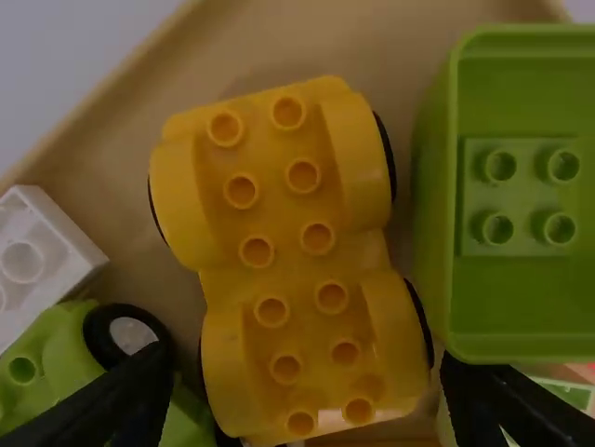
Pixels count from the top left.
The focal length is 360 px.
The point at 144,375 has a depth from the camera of 7.9 cm.
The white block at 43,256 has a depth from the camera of 10.6 cm.
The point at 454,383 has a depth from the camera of 8.9 cm.
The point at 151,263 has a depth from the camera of 12.1 cm.
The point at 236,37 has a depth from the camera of 11.4 cm.
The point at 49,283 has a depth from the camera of 10.8 cm.
